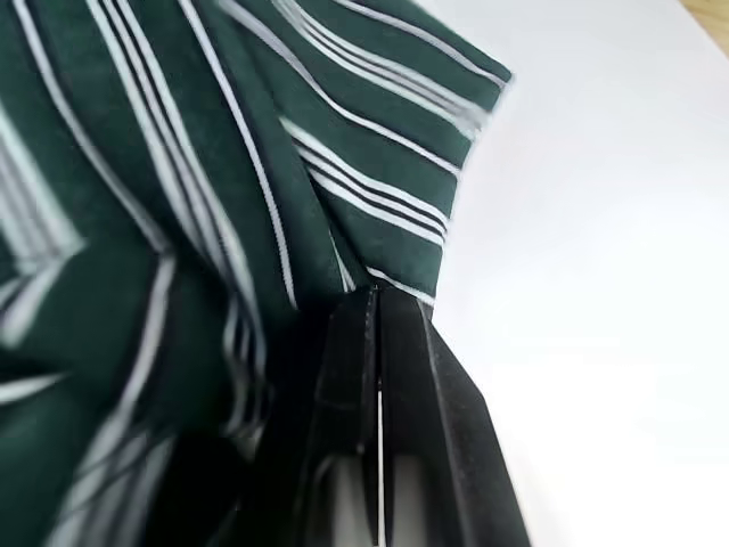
The estimated depth of the surface at [318, 207] from the camera is 9cm.
The surface at [248, 108] and the surface at [404, 316] differ in depth, and the closer of them is the surface at [404, 316].
The z-distance from the camera to the surface at [256, 124] is 10cm.
The Euclidean distance from the surface at [129, 231] to the surface at [404, 316] measures 8cm.
The range from the camera to the surface at [129, 231] is 10cm.
The distance separating the surface at [41, 64] and the surface at [248, 108] is roughly 6cm.
The Euclidean distance from the surface at [318, 207] to the surface at [48, 389] measures 8cm.
